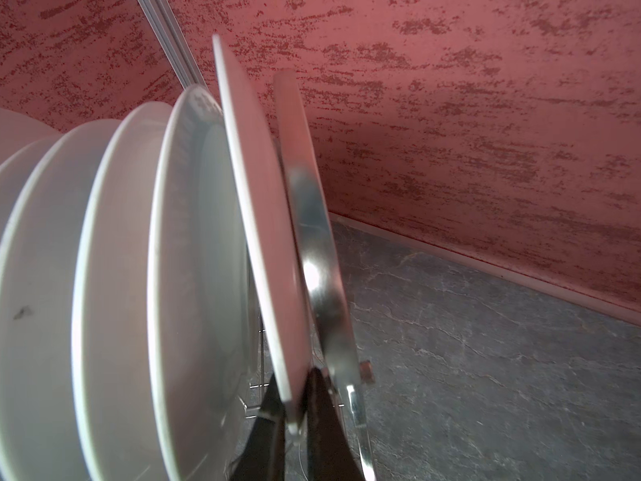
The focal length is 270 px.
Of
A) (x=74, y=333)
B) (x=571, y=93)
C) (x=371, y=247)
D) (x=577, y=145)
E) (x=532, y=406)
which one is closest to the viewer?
(x=74, y=333)

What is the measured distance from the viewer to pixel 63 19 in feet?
1.115

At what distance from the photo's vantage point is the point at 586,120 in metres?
0.294

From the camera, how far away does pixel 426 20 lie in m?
0.287

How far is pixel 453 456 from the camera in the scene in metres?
0.369

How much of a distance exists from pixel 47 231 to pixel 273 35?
41.0 cm

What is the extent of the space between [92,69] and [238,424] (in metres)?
0.539

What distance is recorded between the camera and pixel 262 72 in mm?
439

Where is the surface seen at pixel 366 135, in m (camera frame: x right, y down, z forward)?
(0.070, -0.155, 0.433)

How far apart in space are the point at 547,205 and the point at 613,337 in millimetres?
198

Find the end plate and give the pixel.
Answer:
(257, 209)

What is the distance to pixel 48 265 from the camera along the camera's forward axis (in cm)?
7.2

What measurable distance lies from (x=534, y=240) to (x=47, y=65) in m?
0.744

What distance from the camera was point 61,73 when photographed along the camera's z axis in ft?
1.161

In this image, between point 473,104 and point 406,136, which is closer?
point 473,104

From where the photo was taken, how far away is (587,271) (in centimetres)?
43.4

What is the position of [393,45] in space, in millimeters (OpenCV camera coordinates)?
(83, -211, 319)

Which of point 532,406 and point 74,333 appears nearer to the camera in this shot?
point 74,333
